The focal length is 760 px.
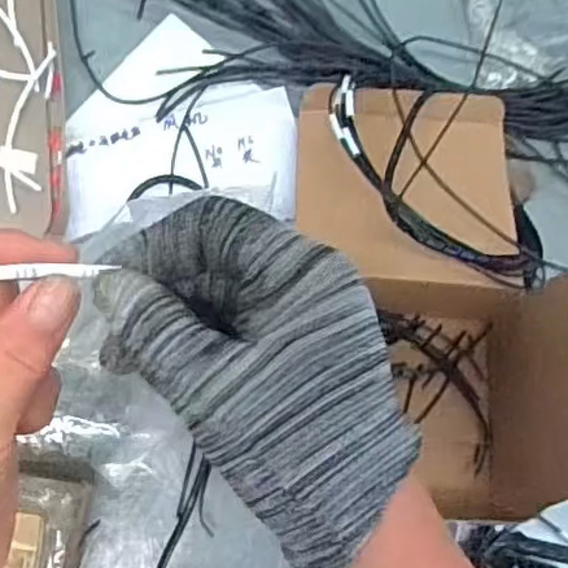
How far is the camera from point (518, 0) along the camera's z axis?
63.2 cm

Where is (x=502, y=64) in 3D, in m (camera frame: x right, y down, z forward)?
(0.169, -0.170, 0.629)

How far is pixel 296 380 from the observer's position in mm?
219

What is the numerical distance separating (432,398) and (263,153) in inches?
8.72

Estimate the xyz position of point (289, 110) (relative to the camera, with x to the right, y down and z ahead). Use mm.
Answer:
(2, -131, 594)

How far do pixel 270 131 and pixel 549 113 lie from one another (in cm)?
22.2

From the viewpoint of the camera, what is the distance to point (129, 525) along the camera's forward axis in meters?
0.52

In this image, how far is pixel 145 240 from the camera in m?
0.24

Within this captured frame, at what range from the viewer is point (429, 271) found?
1.723ft

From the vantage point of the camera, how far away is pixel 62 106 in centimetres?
56.8

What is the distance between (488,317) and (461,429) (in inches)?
3.40

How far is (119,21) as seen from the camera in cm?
59.6

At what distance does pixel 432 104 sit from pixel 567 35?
119 mm

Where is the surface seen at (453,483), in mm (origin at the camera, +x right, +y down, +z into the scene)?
(119, 143, 544)

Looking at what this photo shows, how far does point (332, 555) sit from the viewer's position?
0.715ft

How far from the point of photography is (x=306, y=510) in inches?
8.51
